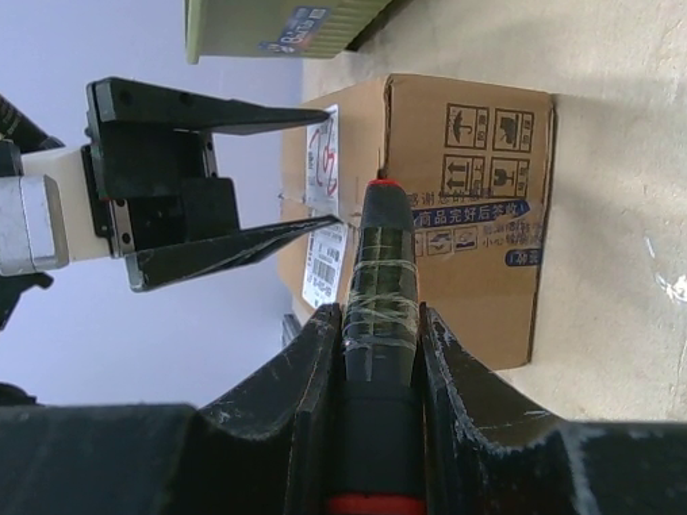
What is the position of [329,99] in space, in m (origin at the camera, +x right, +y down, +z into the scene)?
(-0.008, -0.096, 0.323)

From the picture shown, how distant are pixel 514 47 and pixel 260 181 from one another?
61.1cm

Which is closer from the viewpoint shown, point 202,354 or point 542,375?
point 542,375

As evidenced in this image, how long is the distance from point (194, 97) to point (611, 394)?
0.859 ft

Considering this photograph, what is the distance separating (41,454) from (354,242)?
0.858 feet

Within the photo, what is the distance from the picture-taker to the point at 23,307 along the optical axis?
84.0cm

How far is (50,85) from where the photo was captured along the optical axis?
75.0 cm

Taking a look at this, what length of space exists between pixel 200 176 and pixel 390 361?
0.859 ft

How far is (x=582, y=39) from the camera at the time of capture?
240 millimetres

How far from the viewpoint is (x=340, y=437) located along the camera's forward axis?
100 millimetres

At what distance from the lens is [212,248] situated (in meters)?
0.30

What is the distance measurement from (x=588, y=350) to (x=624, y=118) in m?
0.11

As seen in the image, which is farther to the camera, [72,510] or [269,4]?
[269,4]

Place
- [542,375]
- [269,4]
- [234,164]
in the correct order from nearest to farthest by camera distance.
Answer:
[542,375]
[269,4]
[234,164]

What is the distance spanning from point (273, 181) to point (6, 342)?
477 millimetres

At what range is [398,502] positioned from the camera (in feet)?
0.30

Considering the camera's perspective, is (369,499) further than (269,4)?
No

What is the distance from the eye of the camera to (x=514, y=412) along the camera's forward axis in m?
0.08

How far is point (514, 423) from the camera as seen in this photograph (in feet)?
0.23

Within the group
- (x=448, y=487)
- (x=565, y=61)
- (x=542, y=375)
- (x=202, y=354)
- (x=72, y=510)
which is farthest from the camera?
(x=202, y=354)

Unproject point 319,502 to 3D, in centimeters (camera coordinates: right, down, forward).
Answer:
(-0.4, 4.3, 9.3)

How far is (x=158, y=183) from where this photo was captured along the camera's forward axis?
30.6 centimetres

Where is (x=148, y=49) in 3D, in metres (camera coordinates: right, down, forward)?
(-0.275, -0.294, 0.765)
